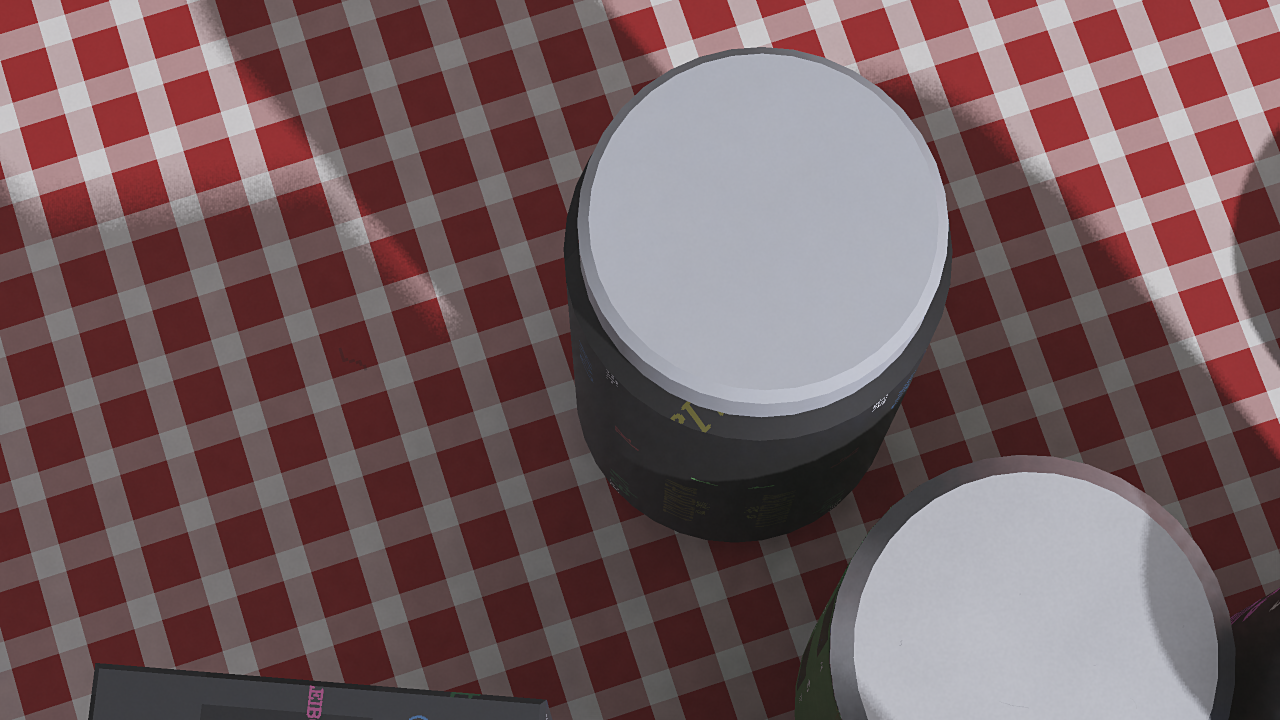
What's the z-distance of the spot at pixel 886,124 from the camera (m)? Digits only.

0.464

Say which is more distant from the camera: the jar at 751,289 or the spot at pixel 1132,433.

spot at pixel 1132,433

Can you tell if the spot at pixel 859,688 is closer to the camera than the spot at pixel 1155,485?

yes

Find the distance between the spot at pixel 921,372 and the camera. Give it in m. Digits only.

0.597

